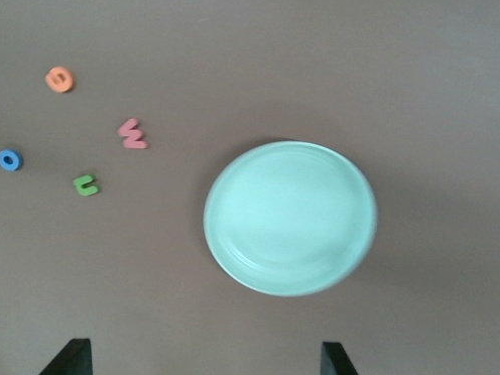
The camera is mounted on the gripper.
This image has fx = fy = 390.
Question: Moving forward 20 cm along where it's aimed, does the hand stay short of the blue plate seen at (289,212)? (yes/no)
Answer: yes

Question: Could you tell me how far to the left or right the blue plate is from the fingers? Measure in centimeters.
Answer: 8.0 cm to the right

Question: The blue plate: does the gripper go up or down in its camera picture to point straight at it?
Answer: up

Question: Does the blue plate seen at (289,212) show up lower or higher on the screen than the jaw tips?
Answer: higher

